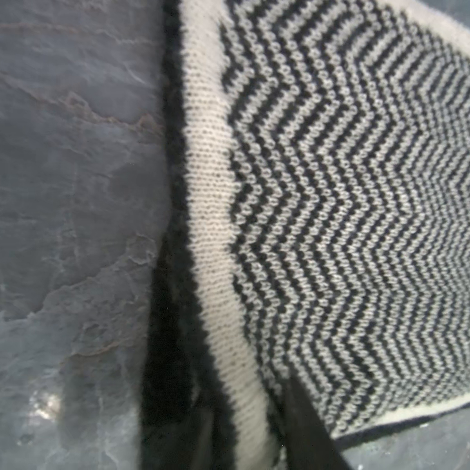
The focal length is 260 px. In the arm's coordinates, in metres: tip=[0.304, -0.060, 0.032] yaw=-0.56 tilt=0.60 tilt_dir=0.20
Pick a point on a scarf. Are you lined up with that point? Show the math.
Scarf: pixel (366, 204)
Spot straight below the gripper: (227, 354)
Offset right in the image ≈ 0.070 m
Offset up in the image ≈ 0.063 m
Image right, in the arm's axes = (cos(yaw), sin(yaw)) = (cos(-0.56), sin(-0.56)) = (0.847, -0.531)
Image up, in the arm's axes = (-sin(yaw), cos(yaw)) = (0.531, 0.847)
Move = offset right × image right + offset up × image up = 0.070 × (0.847, -0.531) + 0.063 × (0.531, 0.847) = (0.093, 0.016) m
Goal = tip + move = (0.304, -0.060) + (0.093, 0.016) = (0.397, -0.044) m
Length of the move = √(0.093² + 0.016²) = 0.094 m
Lined up (within 0.02 m)? 0.094 ≥ 0.02, so no
